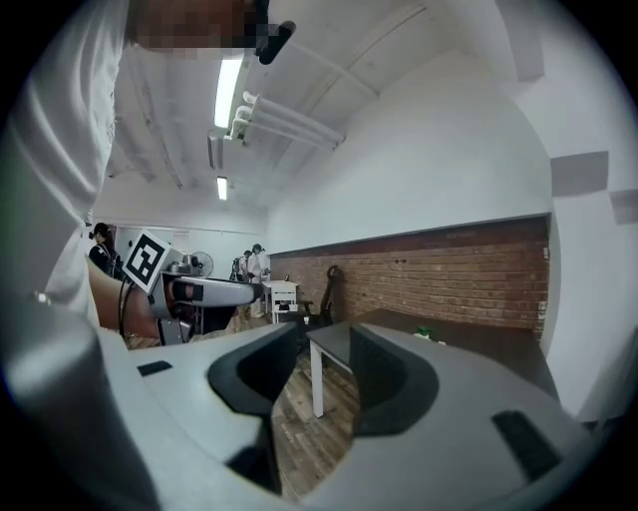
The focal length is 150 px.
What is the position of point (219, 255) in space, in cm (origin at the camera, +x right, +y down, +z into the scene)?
(-312.8, 16.2, 404.8)

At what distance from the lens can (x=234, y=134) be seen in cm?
147.6

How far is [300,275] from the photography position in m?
2.84

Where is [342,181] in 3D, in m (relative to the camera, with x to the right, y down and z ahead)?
(0.237, -0.844, 1.723)

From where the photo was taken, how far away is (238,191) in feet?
12.02

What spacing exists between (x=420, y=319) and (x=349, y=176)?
1.59 metres

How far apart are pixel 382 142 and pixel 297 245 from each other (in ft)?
6.60

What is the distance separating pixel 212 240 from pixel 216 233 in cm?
24.5

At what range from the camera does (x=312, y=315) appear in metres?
1.70

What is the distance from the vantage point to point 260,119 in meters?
1.35

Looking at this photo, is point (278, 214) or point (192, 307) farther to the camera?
point (278, 214)

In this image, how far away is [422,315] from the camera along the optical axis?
1.01 m

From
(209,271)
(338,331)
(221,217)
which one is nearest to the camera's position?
(338,331)

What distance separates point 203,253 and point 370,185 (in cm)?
464.5

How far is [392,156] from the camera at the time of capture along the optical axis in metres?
1.15

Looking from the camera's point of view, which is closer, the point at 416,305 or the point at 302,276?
the point at 416,305

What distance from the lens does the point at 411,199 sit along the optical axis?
1026 mm
